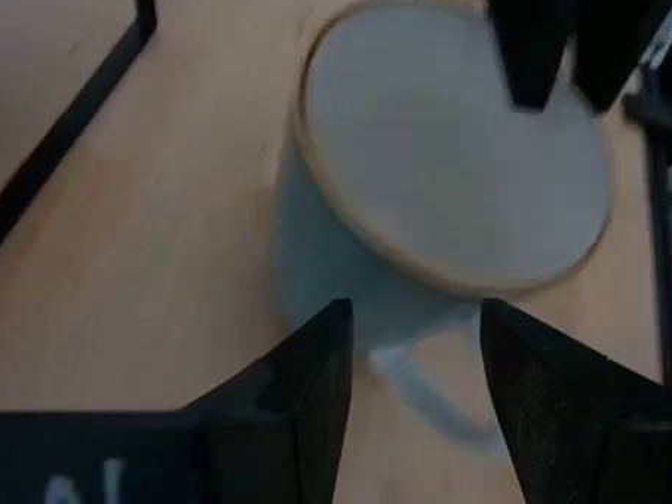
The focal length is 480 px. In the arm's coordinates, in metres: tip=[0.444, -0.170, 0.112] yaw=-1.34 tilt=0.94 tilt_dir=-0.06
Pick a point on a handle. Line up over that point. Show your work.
Handle: pixel (476, 436)
Spot straight below the gripper: (307, 416)
Error right in the image ≈ 0.079 m
Error up in the image ≈ -0.004 m
Image right, in the arm's axes = (cos(yaw), sin(yaw)) = (cos(-1.34), sin(-1.34)) = (0.229, -0.973)
Image up, in the arm's axes = (-sin(yaw), cos(yaw)) = (0.973, 0.229)
Move = error right × image right + error up × image up = 0.079 × (0.229, -0.973) + (-0.004) × (0.973, 0.229) = (0.014, -0.078) m
Goal = tip + move = (0.444, -0.170) + (0.014, -0.078) = (0.458, -0.248) m
Length of the move = √(0.014² + (-0.078)²) = 0.079 m
Lined up before the move (within 0.02 m)? 0.079 ≥ 0.02, so no
